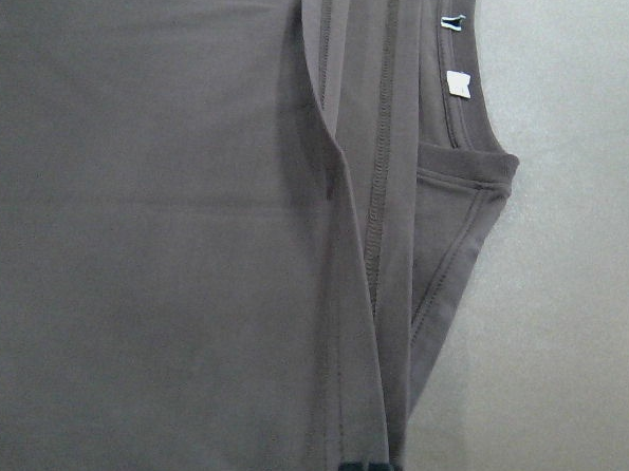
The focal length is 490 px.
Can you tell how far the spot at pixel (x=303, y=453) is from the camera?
Approximately 7.1 inches

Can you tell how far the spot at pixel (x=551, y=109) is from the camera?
Approximately 10.5 inches

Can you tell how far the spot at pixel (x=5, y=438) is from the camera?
Approximately 7.2 inches

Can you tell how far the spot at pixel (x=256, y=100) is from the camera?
Approximately 10.6 inches

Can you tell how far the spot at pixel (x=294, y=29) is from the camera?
Approximately 11.7 inches

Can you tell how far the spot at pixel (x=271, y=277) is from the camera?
Approximately 8.5 inches

